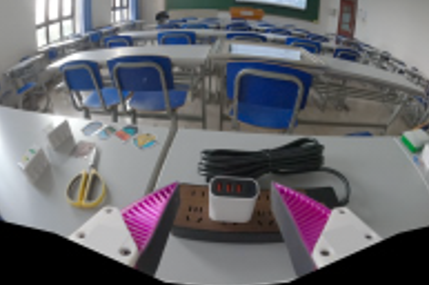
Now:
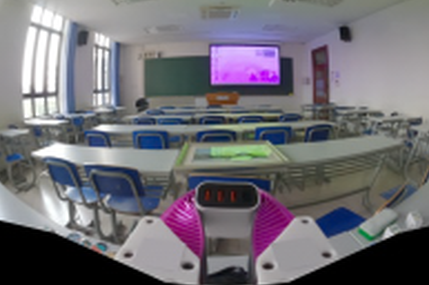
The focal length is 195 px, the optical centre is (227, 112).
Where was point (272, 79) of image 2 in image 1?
[298, 3]
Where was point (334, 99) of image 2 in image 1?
[358, 35]
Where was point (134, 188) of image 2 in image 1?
[163, 78]
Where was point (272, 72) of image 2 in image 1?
out of view
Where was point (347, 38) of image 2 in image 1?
out of view
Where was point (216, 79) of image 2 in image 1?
out of view
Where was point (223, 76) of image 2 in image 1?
out of view
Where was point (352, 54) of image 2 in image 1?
out of view
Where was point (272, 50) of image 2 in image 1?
out of view
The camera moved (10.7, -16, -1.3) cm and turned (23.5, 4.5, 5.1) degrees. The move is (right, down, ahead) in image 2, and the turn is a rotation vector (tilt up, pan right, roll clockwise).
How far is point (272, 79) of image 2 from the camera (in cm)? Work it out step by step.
Match in image 1: (298, 3)
Lens distortion: too large to triangulate
Depth ≈ 676.1 cm
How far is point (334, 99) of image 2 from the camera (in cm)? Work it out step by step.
Match in image 1: (358, 35)
Lens distortion: too large to triangulate
Depth ≈ 528.5 cm
